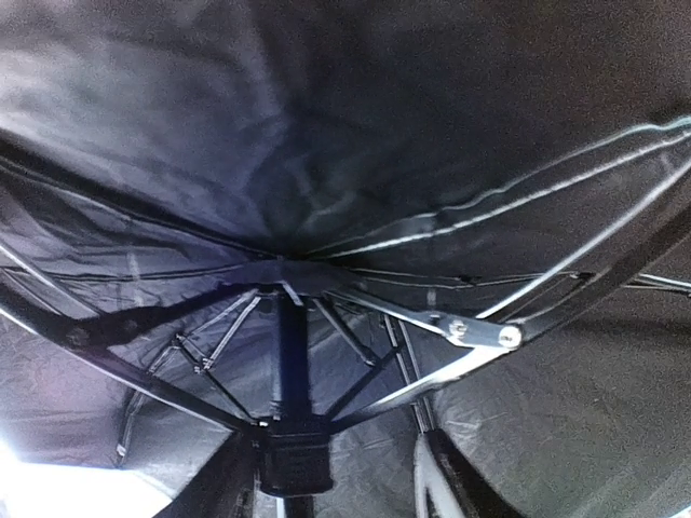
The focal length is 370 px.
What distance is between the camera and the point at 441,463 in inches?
2.83

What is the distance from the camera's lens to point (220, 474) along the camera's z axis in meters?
0.068

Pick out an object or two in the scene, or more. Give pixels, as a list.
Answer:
- black runner (293, 454)

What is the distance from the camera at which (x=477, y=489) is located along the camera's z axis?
0.200ft

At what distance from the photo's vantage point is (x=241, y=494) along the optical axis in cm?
7.2

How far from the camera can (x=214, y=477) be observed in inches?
2.62
